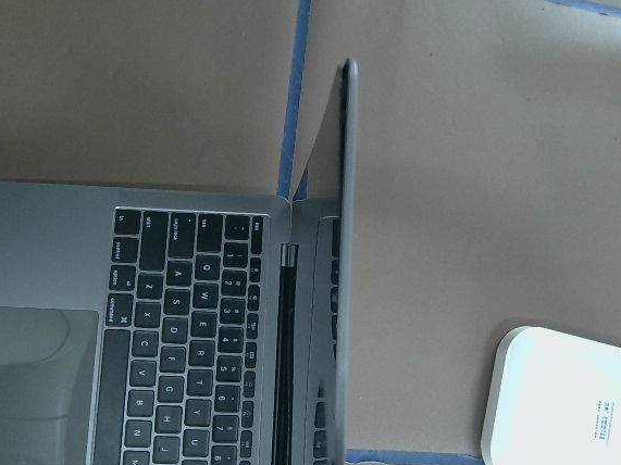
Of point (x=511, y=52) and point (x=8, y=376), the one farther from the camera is point (x=511, y=52).
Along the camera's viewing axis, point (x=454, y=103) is 17 in out.
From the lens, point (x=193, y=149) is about 15 in away.
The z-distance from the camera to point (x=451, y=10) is 17 in.
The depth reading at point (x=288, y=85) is 16 in.
